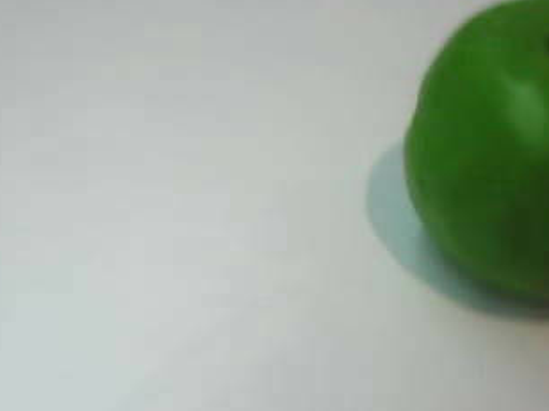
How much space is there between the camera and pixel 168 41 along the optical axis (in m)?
0.327

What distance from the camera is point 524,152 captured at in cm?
20.5

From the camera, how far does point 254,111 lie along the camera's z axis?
11.90 inches

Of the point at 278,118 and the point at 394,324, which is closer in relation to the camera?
the point at 394,324

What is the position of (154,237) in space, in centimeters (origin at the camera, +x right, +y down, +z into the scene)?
(-3.8, 1.0, 25.6)

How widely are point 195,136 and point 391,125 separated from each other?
72 millimetres

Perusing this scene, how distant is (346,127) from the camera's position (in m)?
0.300

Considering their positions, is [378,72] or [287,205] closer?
[287,205]

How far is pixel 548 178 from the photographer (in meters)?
0.205

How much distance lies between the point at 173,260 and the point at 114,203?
3.1 centimetres

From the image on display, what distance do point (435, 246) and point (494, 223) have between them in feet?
0.160

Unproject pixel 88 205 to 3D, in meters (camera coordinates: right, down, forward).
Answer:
(-0.061, 0.000, 0.262)

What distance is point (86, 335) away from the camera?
8.98 inches

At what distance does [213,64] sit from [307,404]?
0.151 metres

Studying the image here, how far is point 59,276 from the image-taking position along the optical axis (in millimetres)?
241

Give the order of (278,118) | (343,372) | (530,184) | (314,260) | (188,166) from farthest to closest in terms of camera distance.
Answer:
(278,118) → (188,166) → (314,260) → (343,372) → (530,184)

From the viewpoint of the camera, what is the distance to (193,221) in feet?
0.860

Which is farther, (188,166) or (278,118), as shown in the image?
(278,118)

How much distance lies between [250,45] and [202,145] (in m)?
0.062

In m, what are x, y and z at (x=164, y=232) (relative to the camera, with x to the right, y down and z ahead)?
(-0.035, 0.009, 0.258)

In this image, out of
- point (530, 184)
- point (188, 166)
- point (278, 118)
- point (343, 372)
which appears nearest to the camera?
point (530, 184)

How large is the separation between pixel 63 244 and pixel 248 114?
0.292 ft

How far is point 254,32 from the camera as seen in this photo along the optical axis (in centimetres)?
33.5
